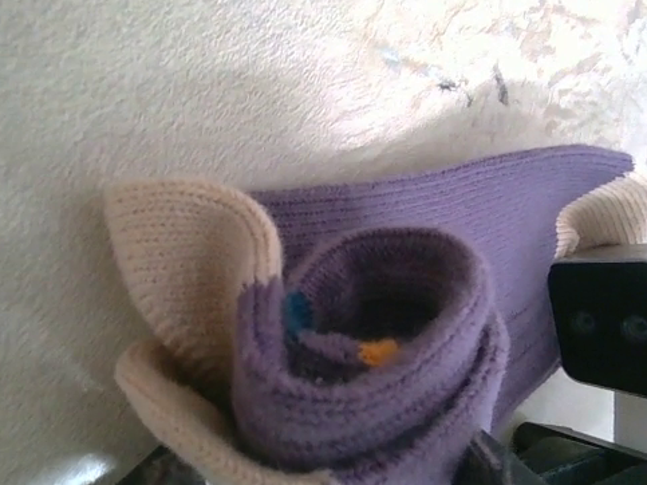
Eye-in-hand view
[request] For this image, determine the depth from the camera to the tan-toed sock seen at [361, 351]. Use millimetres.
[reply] 73 millimetres.
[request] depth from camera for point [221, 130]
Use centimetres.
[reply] 9.3 centimetres.
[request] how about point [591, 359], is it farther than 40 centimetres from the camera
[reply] No.
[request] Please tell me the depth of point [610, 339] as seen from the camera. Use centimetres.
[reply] 15.6 centimetres.
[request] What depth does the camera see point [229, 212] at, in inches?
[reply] 2.9 inches.
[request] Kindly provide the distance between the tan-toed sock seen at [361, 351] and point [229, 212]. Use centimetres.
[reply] 2.7 centimetres.
